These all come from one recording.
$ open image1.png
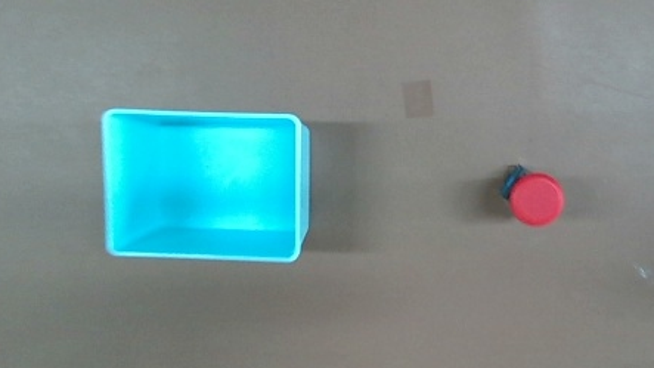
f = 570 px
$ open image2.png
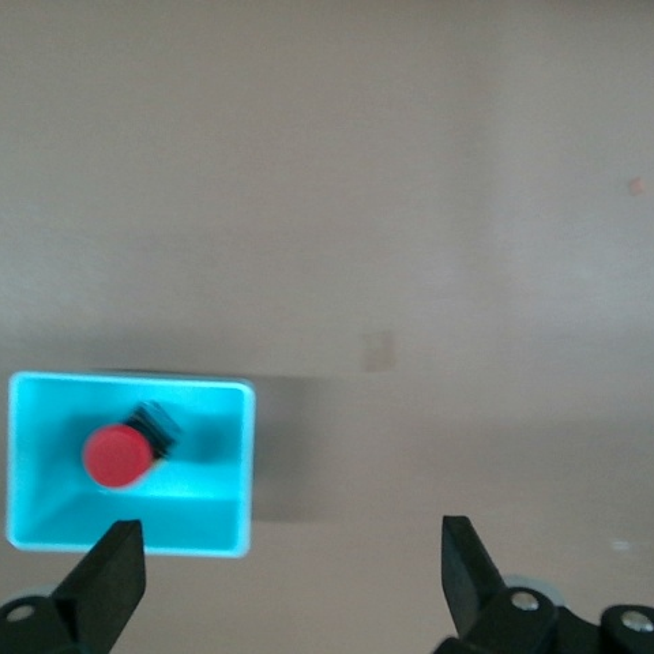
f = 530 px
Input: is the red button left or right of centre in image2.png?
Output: left
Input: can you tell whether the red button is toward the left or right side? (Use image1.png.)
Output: right
